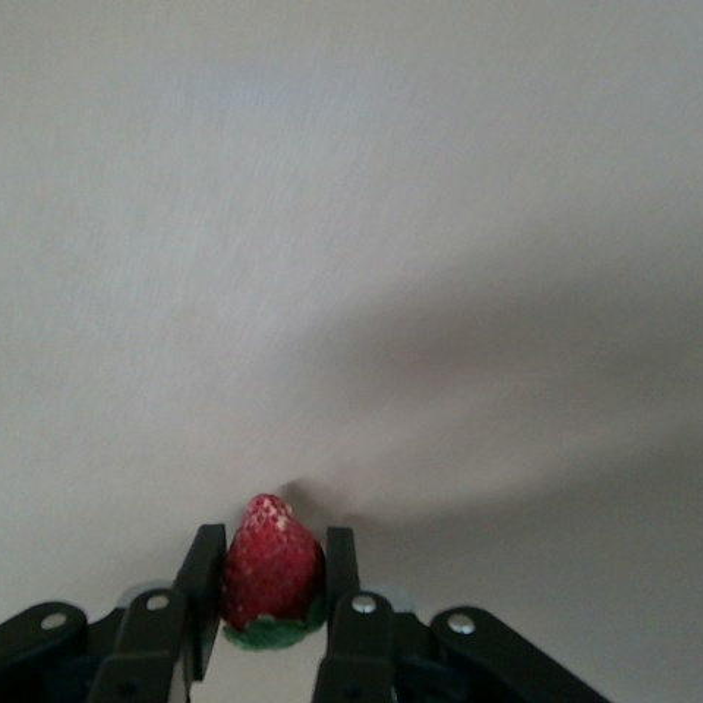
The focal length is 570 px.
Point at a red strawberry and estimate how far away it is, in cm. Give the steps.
Position in the image: (274, 567)
Endpoints: (270, 616), (278, 498)
Size in the image = sqrt((278 - 270)^2 + (616 - 498)^2) = 118 px
True size ≈ 3.0 cm
Depth = focal length * true size / size in the image = 570 * 3.0 / 118 = 14.5 cm
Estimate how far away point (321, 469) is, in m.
0.169
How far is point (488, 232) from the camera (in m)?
0.153
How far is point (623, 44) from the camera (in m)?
0.142
